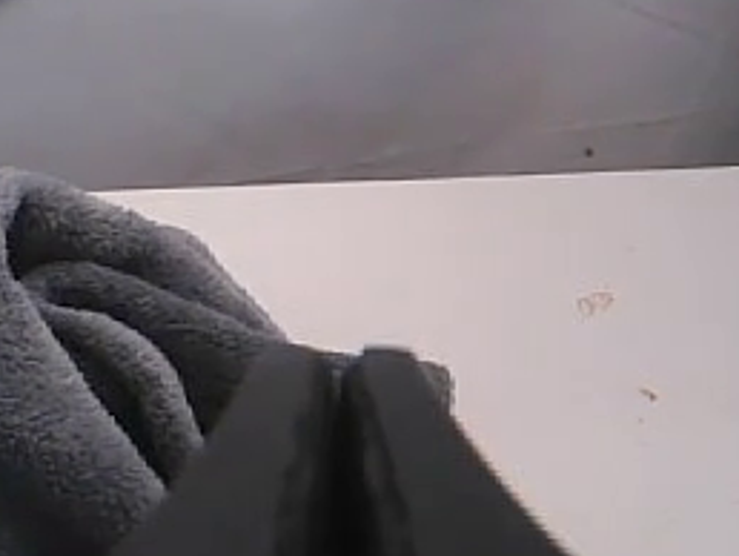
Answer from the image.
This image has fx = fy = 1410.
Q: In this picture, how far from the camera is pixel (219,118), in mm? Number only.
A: 985
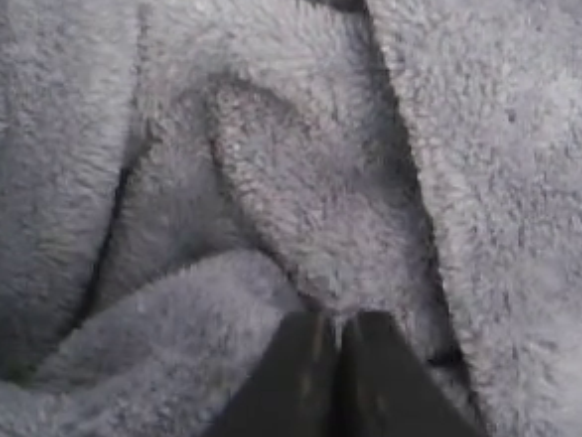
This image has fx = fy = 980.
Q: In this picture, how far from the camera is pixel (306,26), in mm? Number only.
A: 193
